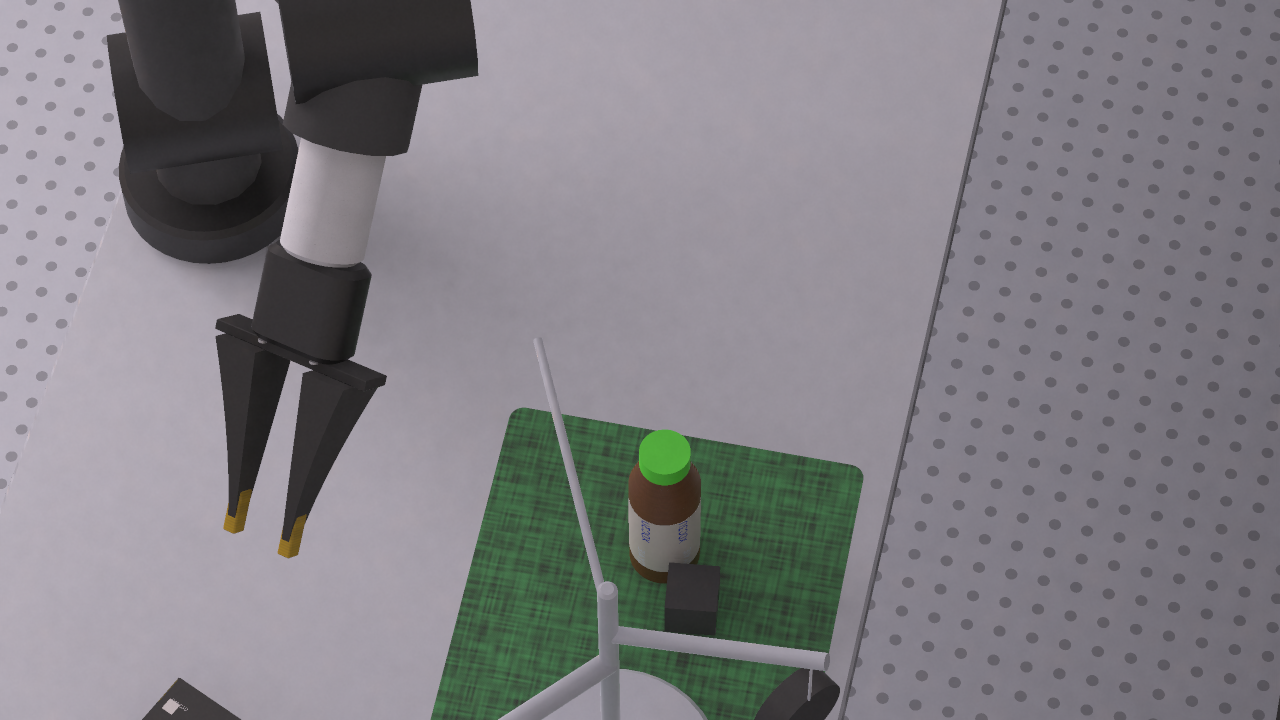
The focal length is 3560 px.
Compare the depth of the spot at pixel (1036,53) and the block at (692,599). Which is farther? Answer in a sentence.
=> It's the spot at pixel (1036,53).
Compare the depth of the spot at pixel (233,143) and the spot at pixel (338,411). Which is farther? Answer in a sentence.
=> It's the spot at pixel (233,143).
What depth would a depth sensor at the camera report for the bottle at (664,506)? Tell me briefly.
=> 2.08 metres from the camera.
